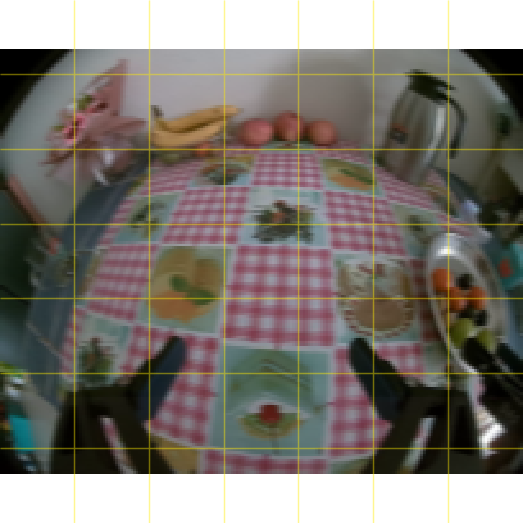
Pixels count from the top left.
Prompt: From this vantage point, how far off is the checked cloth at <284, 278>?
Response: Approximately 9.1 inches.

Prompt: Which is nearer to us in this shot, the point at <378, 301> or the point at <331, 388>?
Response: The point at <331, 388>.

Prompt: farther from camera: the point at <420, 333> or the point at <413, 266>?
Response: The point at <413, 266>.

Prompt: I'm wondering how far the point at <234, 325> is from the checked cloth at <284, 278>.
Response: Approximately 3.1 inches.

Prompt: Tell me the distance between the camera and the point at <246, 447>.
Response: Approximately 5.7 inches.

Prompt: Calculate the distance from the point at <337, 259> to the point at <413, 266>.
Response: Approximately 4.8 inches.

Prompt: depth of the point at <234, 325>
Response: Approximately 8.2 inches.

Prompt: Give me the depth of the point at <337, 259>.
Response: Approximately 9.4 inches.

